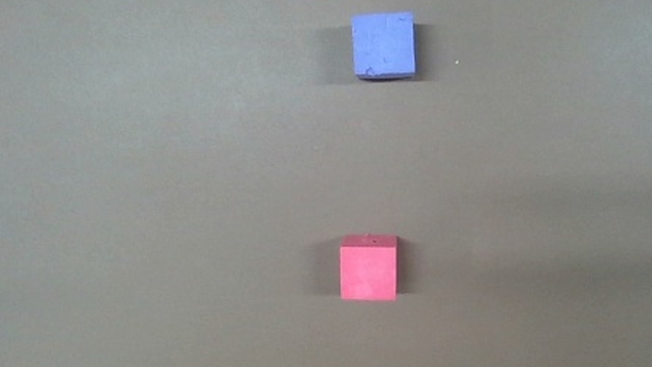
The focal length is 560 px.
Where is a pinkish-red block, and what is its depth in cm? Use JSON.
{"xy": [367, 254], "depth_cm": 60.3}
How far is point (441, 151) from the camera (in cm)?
63.9
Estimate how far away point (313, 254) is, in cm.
66.2
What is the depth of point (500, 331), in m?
0.675
